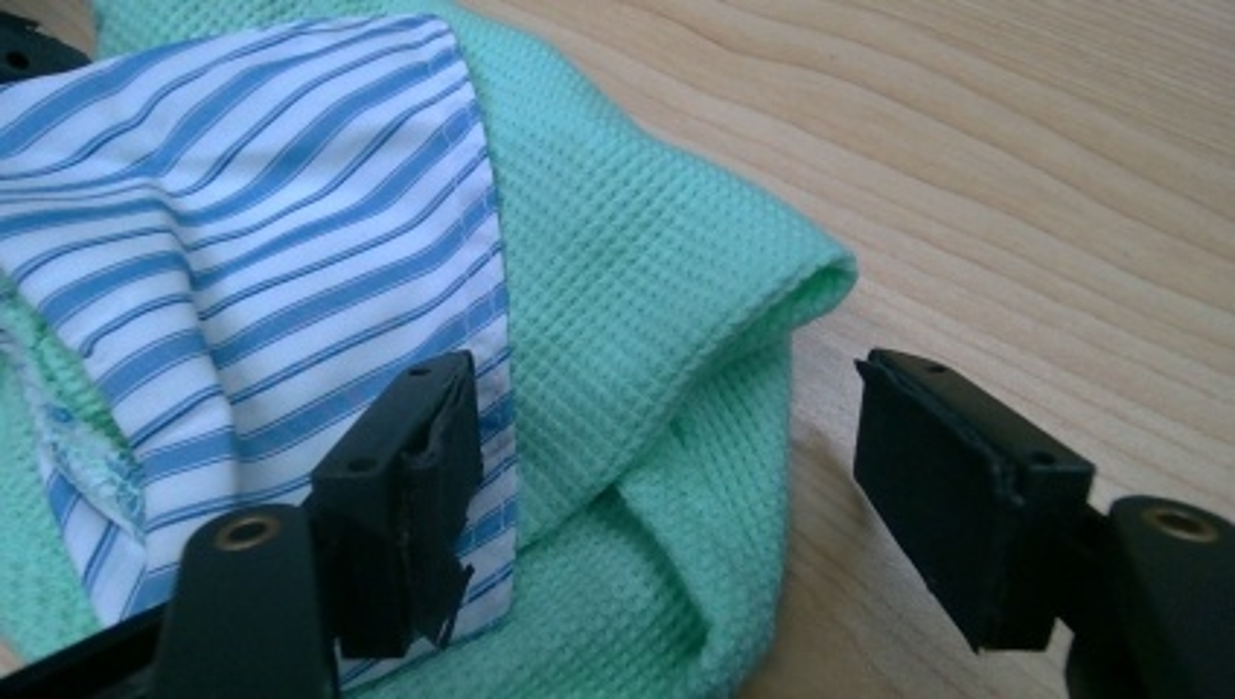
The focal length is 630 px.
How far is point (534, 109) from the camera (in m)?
0.117
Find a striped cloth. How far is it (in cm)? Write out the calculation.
Location: (251, 240)
Edges: (67, 347), (506, 321)
Span in the image = √((506 - 67)² + (347 - 321)²) = 440 px
Real span ≈ 6.7 cm
Depth = focal length × real span / span in the image = 630 × 6.7 / 440 = 9.6 cm
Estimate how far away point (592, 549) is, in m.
0.099
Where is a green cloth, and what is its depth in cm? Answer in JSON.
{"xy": [671, 269], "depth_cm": 10.2}
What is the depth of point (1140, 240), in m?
0.129
